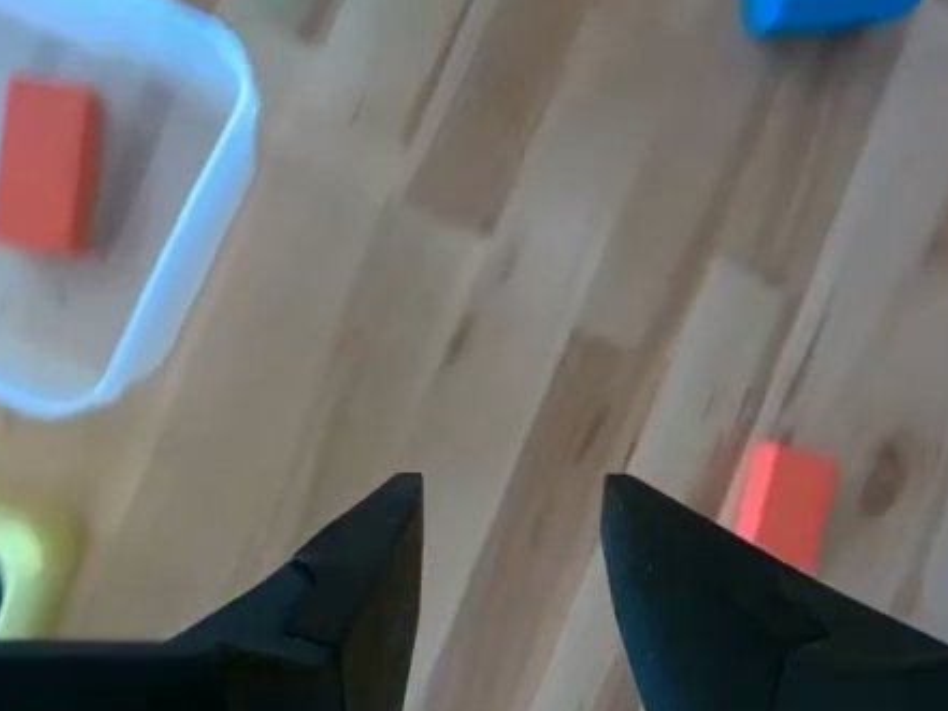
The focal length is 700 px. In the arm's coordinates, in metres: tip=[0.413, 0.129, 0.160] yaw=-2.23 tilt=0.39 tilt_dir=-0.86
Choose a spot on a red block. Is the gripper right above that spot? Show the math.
Red block: pixel (52, 123)
Where the gripper would land: (454, 452)
Offset right in the image ≈ -0.144 m
Offset up in the image ≈ 0.120 m
Image right, in the arm's axes = (cos(yaw), sin(yaw)) = (cos(-2.23), sin(-2.23)) = (-0.612, -0.790)
Image up, in the arm's axes = (-sin(yaw), cos(yaw)) = (0.790, -0.612)
Move = offset right · image right + offset up · image up = -0.144 · (-0.612, -0.790) + 0.120 · (0.790, -0.612) = (0.183, 0.040) m
Target = tip + move = (0.413, 0.129) + (0.183, 0.040) = (0.596, 0.169) m
Length of the move = √(0.183² + 0.040²) = 0.187 m
Lined up (within 0.02 m)? 0.187 ≥ 0.02, so no
